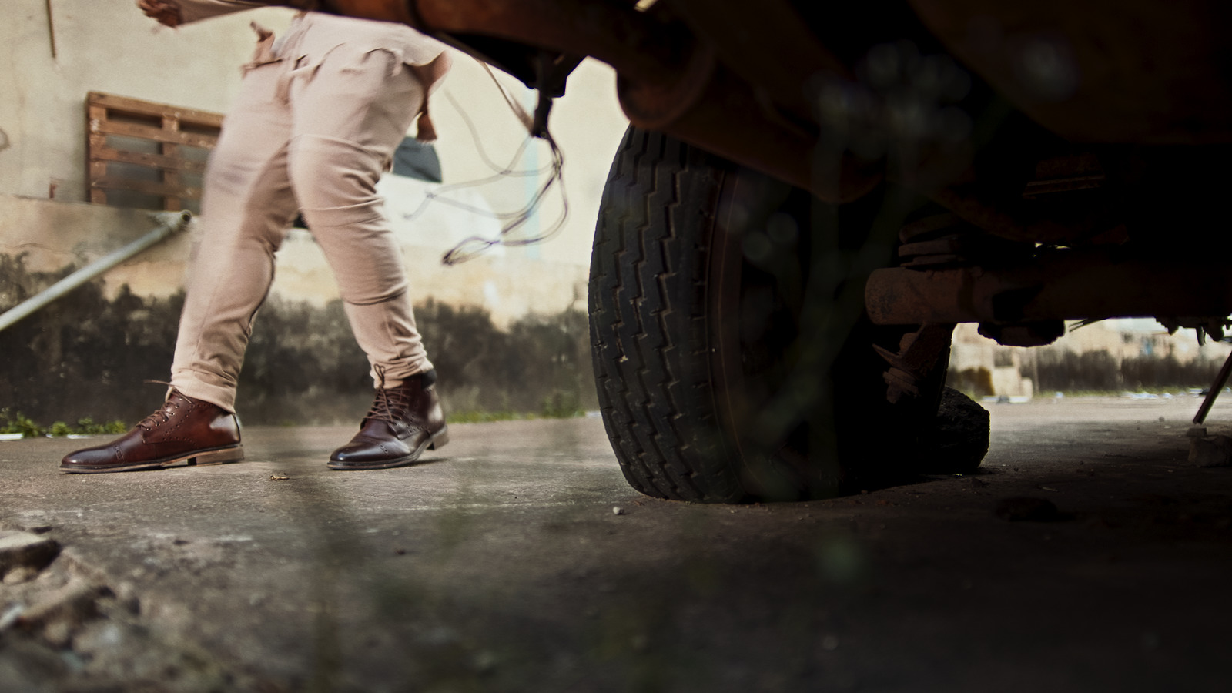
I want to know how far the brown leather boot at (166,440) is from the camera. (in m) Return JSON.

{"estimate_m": 1.65}

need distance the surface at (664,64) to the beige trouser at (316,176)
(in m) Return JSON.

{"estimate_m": 0.93}

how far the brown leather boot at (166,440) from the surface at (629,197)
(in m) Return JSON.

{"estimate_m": 0.96}

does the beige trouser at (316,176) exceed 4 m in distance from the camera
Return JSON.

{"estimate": false}

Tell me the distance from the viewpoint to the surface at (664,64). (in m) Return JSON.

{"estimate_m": 0.85}

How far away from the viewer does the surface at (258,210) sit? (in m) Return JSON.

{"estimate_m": 1.73}

